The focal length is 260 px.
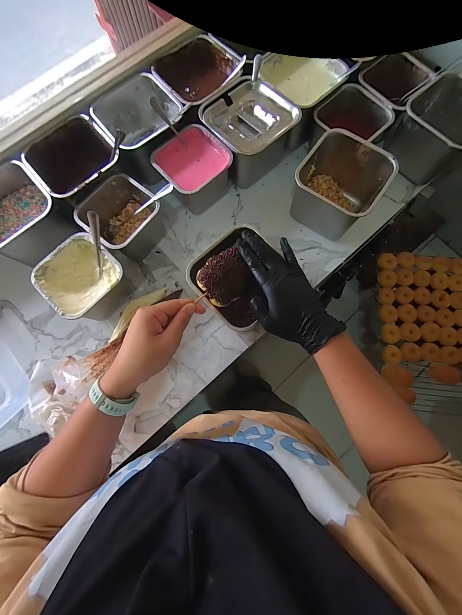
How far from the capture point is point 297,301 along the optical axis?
31.7cm

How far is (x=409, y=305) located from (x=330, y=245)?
0.713 meters

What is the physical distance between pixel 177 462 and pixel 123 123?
2.033ft

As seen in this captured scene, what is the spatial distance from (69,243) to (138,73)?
0.346 metres

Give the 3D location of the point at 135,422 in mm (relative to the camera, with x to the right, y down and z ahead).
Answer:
(-163, 198, 442)

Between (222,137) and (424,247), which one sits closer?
(222,137)

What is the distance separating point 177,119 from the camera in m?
0.453

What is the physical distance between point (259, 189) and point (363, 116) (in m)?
0.228

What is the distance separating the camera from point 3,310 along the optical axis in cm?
50.2

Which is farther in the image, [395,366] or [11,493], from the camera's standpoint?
[395,366]

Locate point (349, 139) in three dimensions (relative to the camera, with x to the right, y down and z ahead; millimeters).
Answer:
(203, -288, 439)

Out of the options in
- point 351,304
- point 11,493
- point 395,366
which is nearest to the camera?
point 11,493

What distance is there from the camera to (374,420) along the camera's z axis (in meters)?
0.291

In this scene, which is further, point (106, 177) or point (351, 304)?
point (351, 304)

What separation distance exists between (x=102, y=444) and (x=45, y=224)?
37.2 cm

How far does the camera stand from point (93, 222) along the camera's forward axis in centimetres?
39.6

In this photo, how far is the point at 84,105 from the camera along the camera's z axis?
467 mm

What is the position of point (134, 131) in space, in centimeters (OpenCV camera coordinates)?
(-20.8, -38.1, 55.5)

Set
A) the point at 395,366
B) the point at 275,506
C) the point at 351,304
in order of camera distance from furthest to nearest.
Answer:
1. the point at 351,304
2. the point at 395,366
3. the point at 275,506

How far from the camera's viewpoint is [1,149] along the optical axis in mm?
444

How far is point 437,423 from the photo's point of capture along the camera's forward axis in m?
1.200

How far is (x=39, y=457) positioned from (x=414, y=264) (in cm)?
125.6

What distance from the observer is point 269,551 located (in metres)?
0.147
